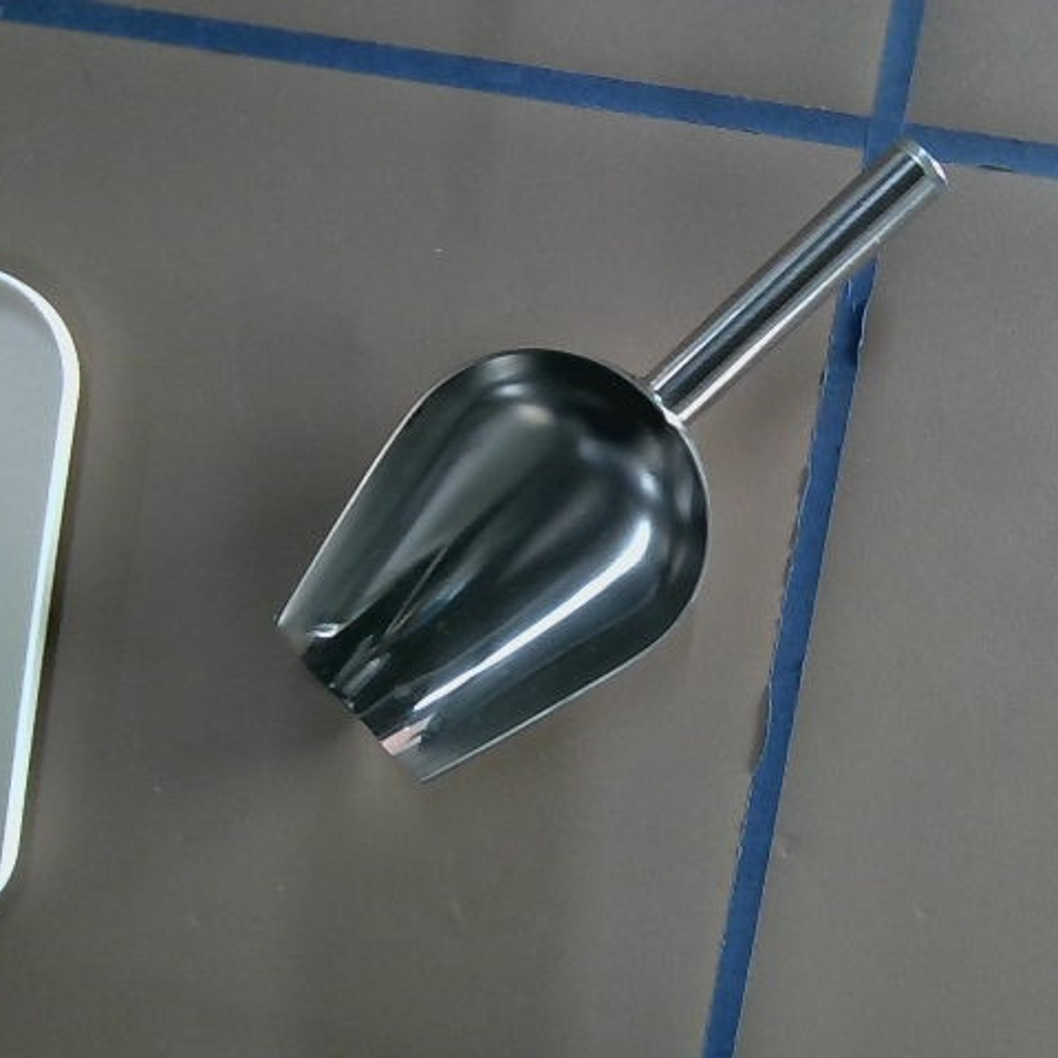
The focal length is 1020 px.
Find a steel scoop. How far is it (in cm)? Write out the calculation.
Location: (516, 545)
Edge pixels: (350, 708), (914, 144)
Span in pixels = sqrt((914 - 350)^2 + (708 - 144)^2) = 798 px
Actual span ≈ 23.6 cm
Depth = focal length * actual span / span in pixels = 1020 * 23.6 / 798 = 30.2 cm
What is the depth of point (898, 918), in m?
0.334
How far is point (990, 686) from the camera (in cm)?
32.7
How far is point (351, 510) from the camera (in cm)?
30.5
